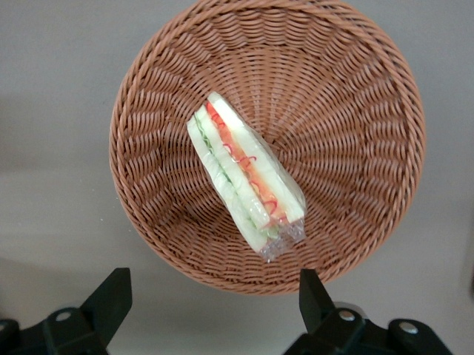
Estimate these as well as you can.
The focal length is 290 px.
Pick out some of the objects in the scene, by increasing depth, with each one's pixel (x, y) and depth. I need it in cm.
1. wrapped sandwich: [264, 203]; 21.4 cm
2. brown wicker basket: [338, 103]; 29.1 cm

